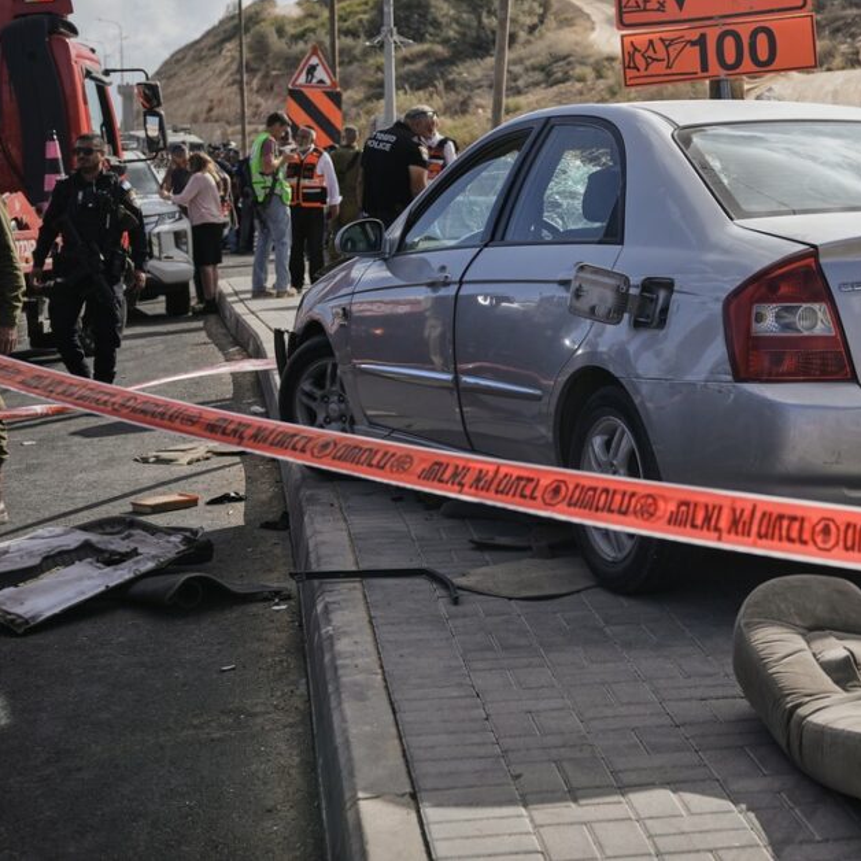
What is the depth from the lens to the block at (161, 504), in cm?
945.0
